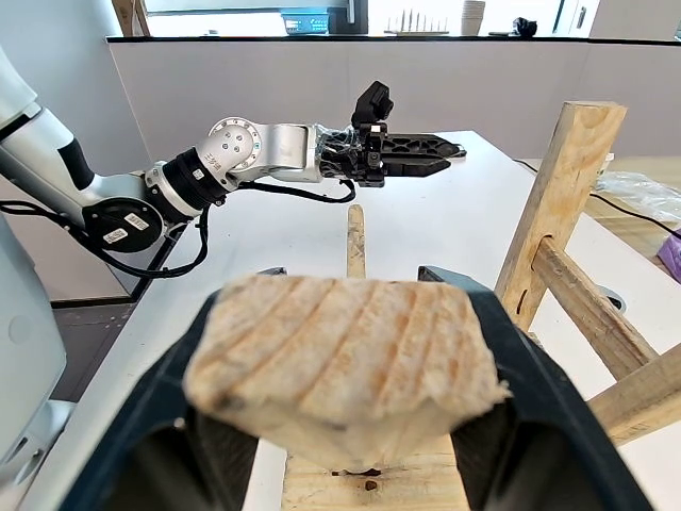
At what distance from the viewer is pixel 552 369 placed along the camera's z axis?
0.061 meters

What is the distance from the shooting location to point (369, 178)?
34.8cm

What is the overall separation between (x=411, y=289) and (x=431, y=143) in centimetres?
31.6

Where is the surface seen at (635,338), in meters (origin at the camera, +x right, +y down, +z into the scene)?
(0.154, 0.037, 0.171)

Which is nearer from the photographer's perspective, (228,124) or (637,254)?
(228,124)

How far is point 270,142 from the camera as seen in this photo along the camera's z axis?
34.0 centimetres

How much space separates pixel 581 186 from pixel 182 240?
543 millimetres

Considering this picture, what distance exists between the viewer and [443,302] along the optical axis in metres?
0.066

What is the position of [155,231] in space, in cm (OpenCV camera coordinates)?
(-20.7, -3.9, 35.2)

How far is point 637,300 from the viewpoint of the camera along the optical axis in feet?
1.315

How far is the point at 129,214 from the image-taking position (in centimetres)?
32.9

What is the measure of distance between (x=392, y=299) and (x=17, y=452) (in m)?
0.356

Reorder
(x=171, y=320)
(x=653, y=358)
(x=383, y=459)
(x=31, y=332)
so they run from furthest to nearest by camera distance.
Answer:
(x=171, y=320) > (x=31, y=332) > (x=653, y=358) > (x=383, y=459)

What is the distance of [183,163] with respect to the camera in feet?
1.107

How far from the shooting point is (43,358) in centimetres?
26.6

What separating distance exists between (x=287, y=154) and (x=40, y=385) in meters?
0.298

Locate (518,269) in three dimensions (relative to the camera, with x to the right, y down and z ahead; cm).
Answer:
(13.7, 0.2, 25.8)

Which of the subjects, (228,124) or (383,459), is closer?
(383,459)

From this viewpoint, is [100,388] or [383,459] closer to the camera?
[383,459]

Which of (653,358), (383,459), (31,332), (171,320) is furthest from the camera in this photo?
(171,320)

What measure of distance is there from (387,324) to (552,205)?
22.8 centimetres

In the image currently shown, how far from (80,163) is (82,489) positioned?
1.204 feet

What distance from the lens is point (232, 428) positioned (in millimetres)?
66
